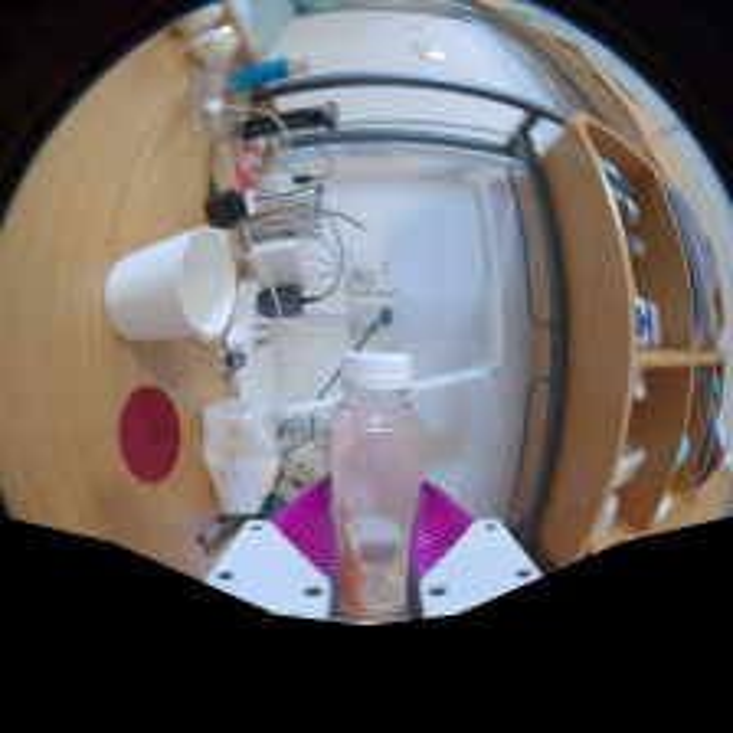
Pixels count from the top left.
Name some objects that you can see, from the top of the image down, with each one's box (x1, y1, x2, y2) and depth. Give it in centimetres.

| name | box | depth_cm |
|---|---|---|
| grey metal frame | [252, 72, 569, 553] | 36.2 |
| white power adapter | [255, 173, 295, 196] | 37.0 |
| black power adapter | [206, 187, 255, 229] | 26.3 |
| white cup | [105, 226, 236, 344] | 13.0 |
| white power adapter | [252, 239, 308, 288] | 36.0 |
| white wall socket | [350, 249, 396, 295] | 46.8 |
| black power adapter | [255, 285, 308, 317] | 38.0 |
| white wall socket | [350, 295, 399, 347] | 48.0 |
| dark red round coaster | [118, 386, 180, 484] | 18.7 |

